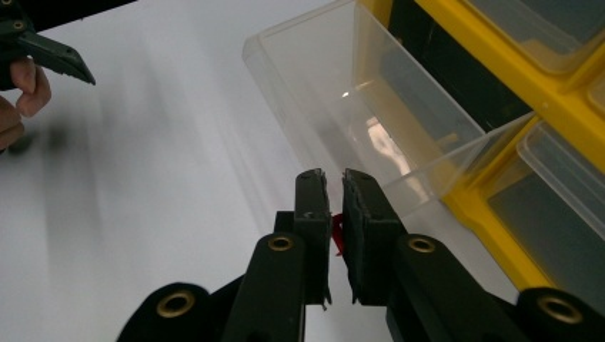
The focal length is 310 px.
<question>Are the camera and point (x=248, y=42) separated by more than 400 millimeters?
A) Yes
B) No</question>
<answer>B</answer>
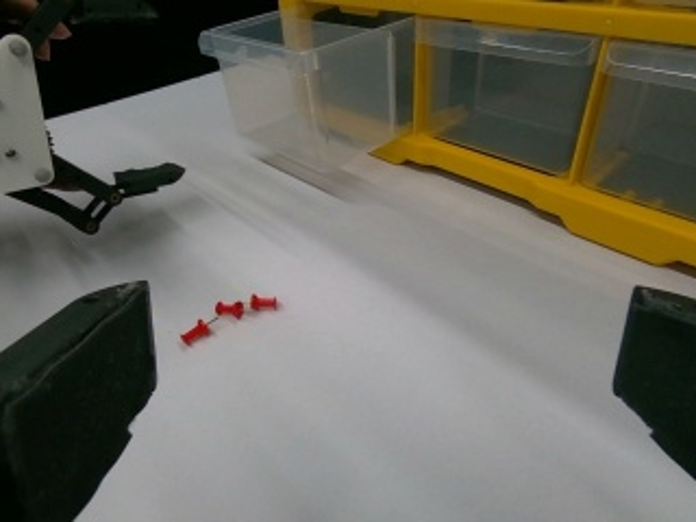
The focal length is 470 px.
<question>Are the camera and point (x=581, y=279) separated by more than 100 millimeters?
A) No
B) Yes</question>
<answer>B</answer>
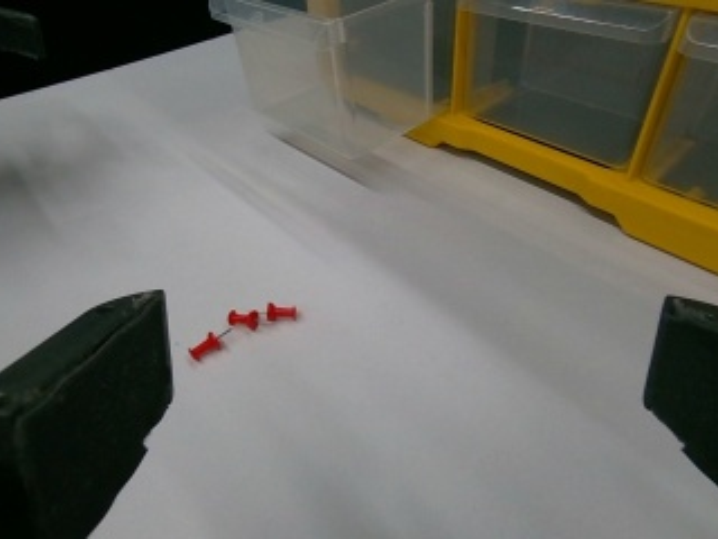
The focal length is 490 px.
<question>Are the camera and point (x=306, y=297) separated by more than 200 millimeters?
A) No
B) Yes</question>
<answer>B</answer>
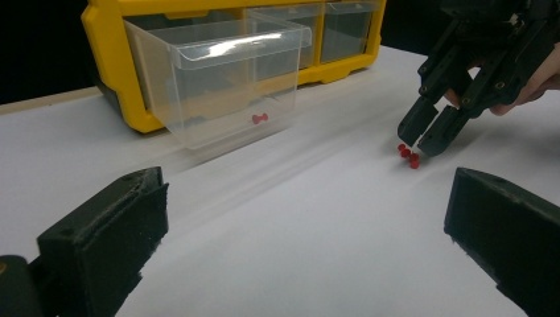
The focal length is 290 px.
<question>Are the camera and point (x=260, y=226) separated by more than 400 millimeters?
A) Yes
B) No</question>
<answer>B</answer>
